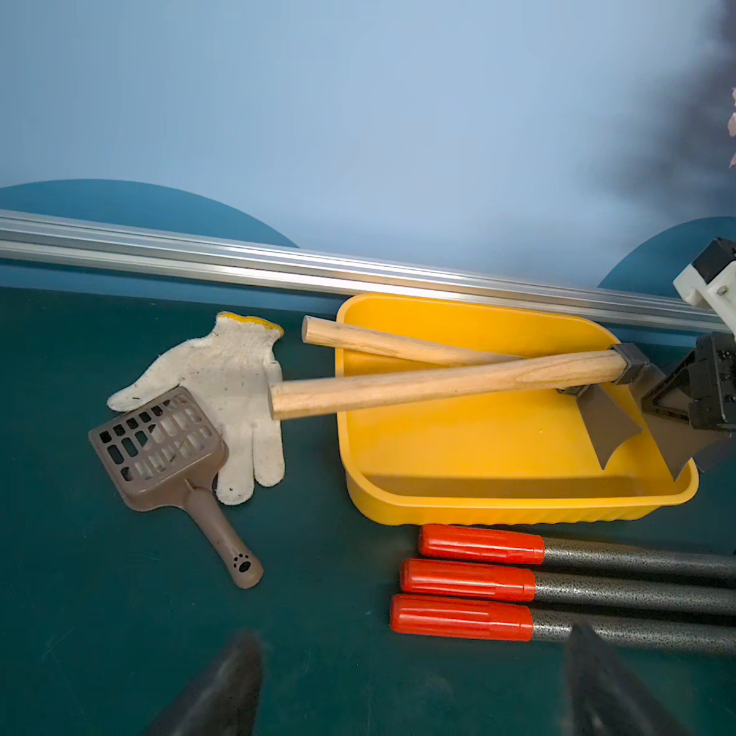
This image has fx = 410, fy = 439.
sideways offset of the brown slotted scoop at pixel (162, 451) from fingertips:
left by 0.201 m
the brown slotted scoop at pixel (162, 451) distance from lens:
0.335 m
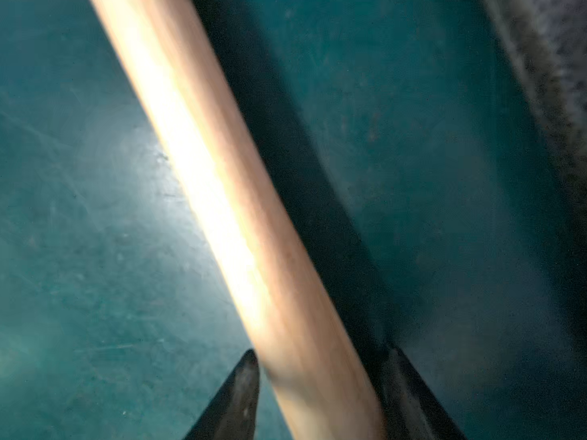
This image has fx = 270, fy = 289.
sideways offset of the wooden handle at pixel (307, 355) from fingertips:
left by 0.007 m
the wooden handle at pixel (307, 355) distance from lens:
0.076 m
